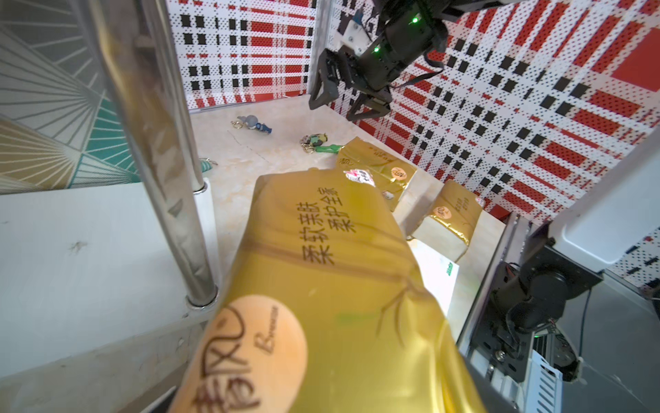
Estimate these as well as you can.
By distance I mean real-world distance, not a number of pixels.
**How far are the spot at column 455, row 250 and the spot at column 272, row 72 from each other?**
70.2 centimeters

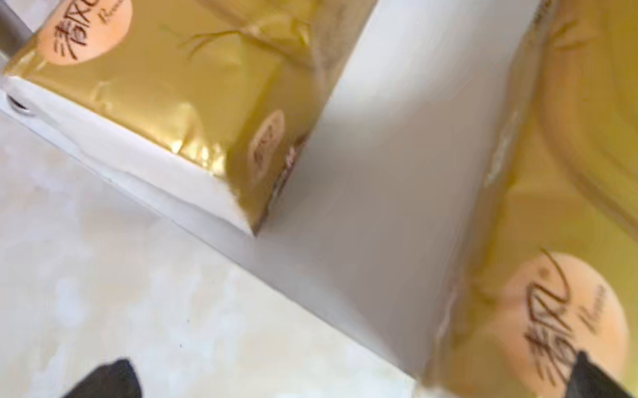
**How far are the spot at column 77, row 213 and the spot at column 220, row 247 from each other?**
12.1 centimeters

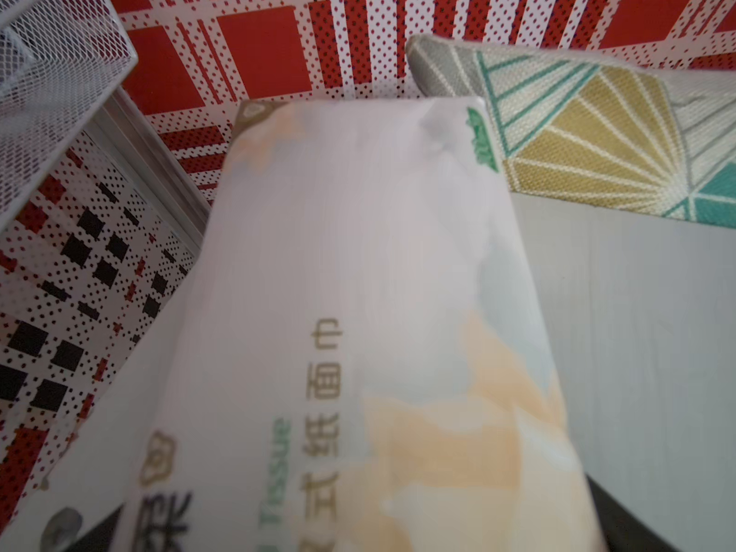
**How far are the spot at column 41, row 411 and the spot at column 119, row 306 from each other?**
10.4 centimeters

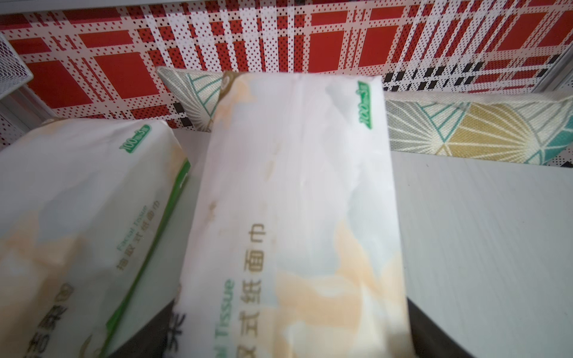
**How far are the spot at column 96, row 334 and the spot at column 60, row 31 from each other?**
40.0 centimeters

